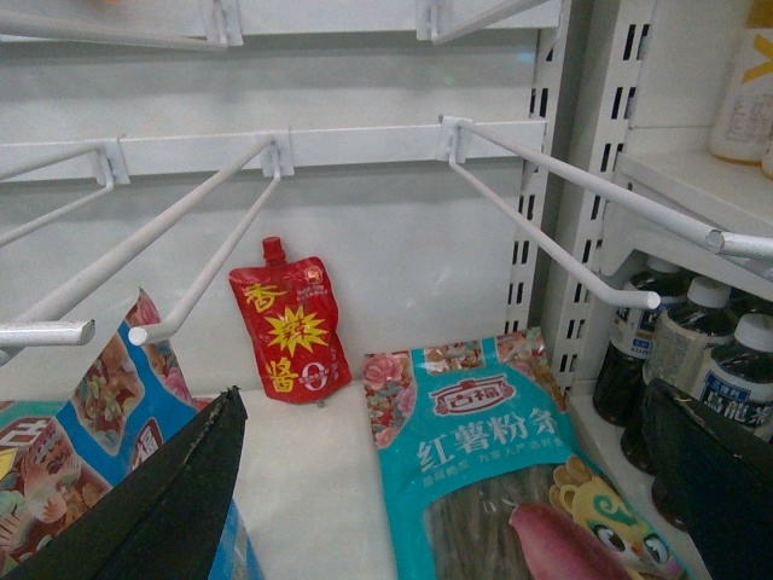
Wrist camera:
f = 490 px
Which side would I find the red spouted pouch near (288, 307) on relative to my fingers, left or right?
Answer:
I'd say left.
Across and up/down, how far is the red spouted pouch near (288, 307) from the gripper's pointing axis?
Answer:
Go 115 mm left and 178 mm down.
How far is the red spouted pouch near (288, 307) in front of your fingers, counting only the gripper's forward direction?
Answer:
Something like 336 mm.
